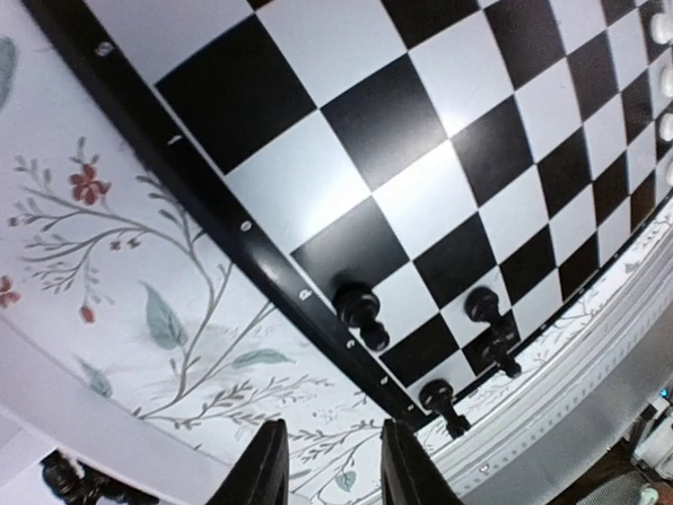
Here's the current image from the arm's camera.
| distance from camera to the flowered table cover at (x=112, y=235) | 4.4 in |
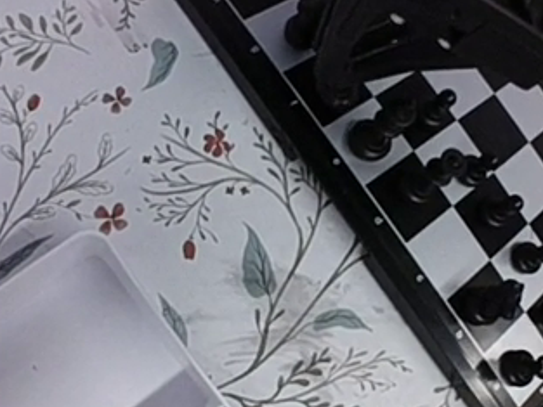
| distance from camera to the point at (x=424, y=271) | 10.0 in |
